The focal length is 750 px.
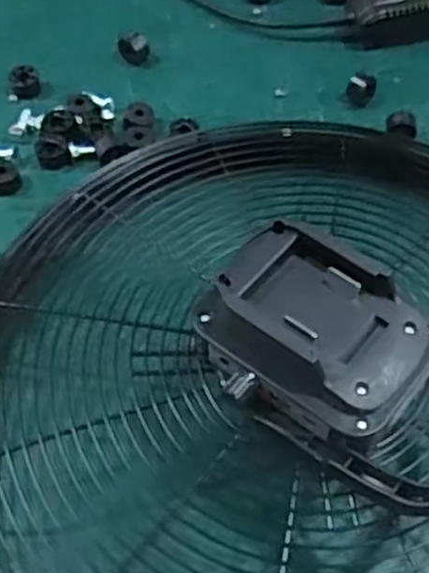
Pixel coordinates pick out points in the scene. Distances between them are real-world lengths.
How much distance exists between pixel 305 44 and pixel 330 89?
0.072m

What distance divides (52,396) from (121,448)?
56mm

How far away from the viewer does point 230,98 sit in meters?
0.668

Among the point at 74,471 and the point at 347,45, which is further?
the point at 347,45

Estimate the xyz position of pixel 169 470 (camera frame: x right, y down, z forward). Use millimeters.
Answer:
(-27, 113, 457)

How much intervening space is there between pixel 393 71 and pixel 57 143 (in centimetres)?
31.1

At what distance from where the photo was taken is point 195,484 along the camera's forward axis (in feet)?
1.484

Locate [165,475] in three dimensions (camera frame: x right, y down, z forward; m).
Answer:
(-0.030, 0.115, 0.456)

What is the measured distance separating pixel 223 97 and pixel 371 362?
14.42 inches

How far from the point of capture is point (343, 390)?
36.2cm

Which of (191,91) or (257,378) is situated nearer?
(257,378)

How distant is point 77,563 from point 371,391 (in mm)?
198

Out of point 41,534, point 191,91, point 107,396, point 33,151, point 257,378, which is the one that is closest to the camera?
point 257,378

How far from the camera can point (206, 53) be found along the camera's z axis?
0.707m

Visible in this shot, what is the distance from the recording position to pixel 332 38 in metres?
0.716

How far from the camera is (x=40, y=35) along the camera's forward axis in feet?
2.317

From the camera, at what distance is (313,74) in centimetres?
68.2

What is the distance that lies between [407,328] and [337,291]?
42 millimetres

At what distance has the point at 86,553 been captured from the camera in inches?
16.93

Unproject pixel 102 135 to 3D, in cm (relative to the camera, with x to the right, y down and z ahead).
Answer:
(-8.9, -12.1, 61.2)

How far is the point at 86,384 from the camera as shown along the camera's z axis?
482 millimetres

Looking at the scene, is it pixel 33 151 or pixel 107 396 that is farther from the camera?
pixel 33 151

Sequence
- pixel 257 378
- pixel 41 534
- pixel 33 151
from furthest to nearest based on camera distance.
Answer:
1. pixel 33 151
2. pixel 41 534
3. pixel 257 378
